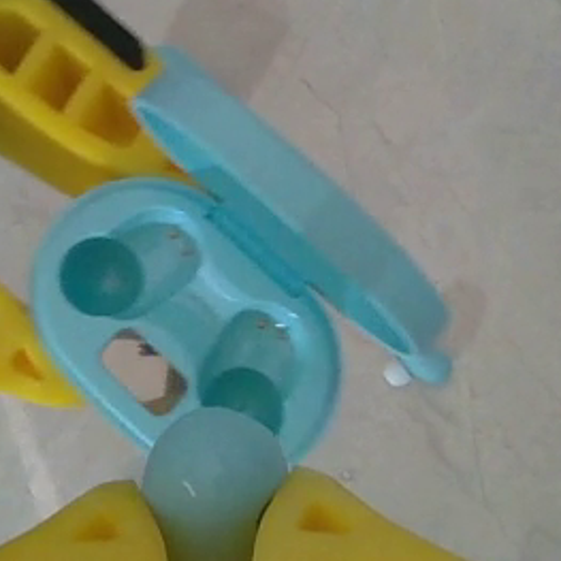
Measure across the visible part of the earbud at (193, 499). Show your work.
Real size ≈ 1.2 cm
Edges: (142, 481), (256, 523)
Apparent size = sqrt((256 - 142)^2 + (523 - 481)^2) = 121 px
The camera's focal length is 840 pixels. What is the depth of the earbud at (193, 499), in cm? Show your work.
Distance = focal length * real size / apparent size = 840 * 1.2 / 121 = 8.3 cm
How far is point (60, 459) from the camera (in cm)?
37.7
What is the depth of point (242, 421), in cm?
8.8
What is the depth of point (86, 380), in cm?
14.1
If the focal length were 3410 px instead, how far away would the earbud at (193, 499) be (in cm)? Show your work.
Distance = focal length * real size / apparent size = 3410 * 1.2 / 121 = 33.8 cm
